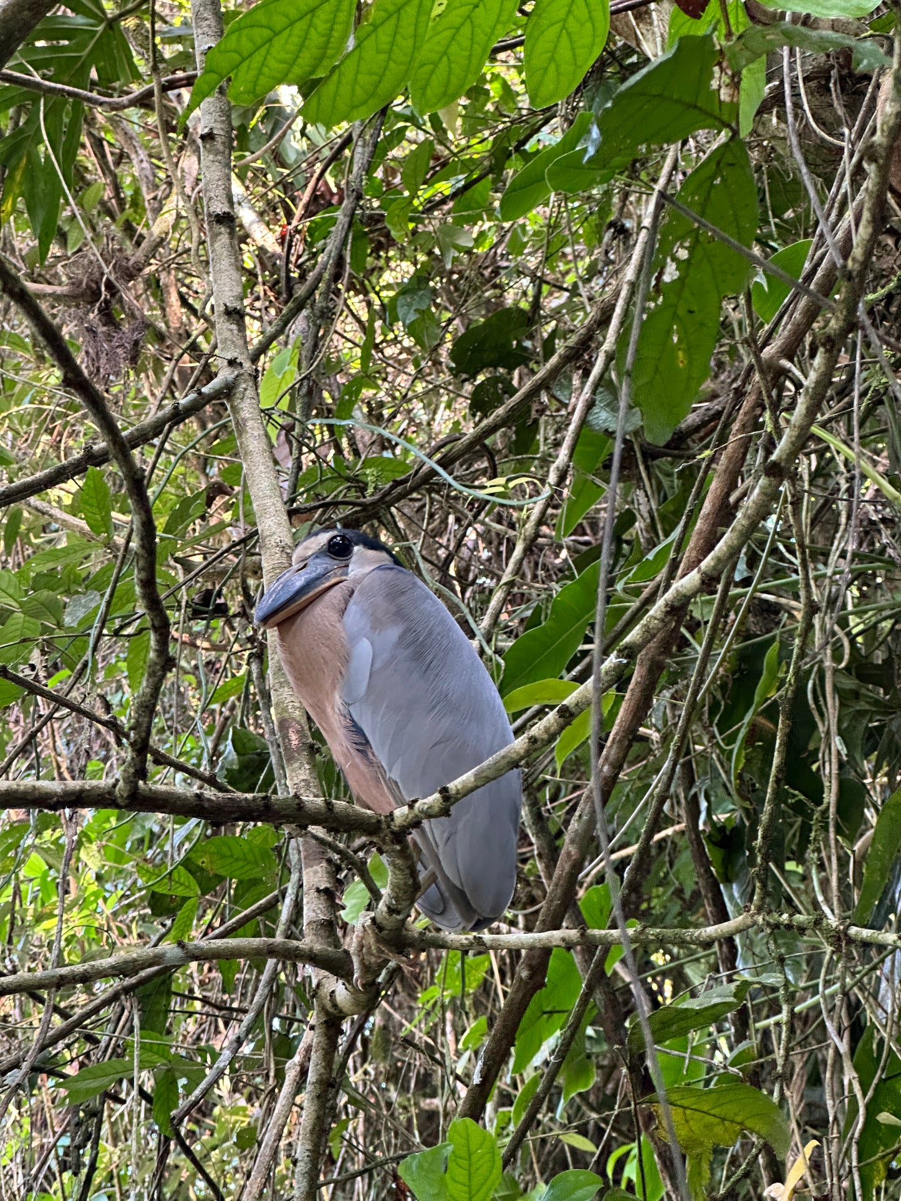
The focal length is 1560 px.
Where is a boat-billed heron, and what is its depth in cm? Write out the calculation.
Position in the image: (400, 710)
Edges: (313, 533), (501, 912)
Span in pixels = √((501 − 313)² + (912 − 533)²) = 423 px
True span ≈ 37.0 cm
Distance = focal length × true span / span in pixels = 1560 × 37.0 / 423 = 136.5 cm
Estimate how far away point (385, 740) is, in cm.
136.4
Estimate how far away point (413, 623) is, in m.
1.39
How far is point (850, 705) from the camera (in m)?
1.41
